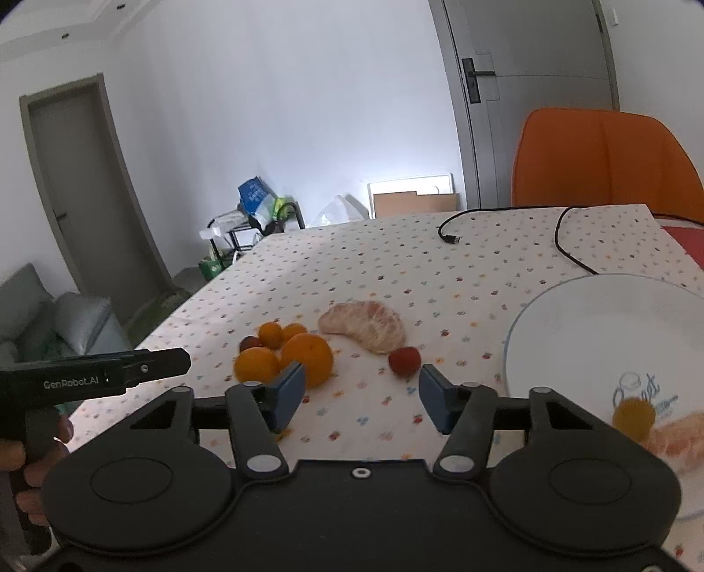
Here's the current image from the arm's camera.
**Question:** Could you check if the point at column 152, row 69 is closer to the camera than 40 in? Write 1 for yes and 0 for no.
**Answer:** 0

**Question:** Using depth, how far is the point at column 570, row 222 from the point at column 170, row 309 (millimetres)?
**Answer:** 2559 mm

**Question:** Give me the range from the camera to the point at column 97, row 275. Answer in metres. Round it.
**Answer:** 1.94 m

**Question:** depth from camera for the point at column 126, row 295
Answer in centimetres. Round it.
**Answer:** 219 cm

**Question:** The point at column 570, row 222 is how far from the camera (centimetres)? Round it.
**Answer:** 39 cm

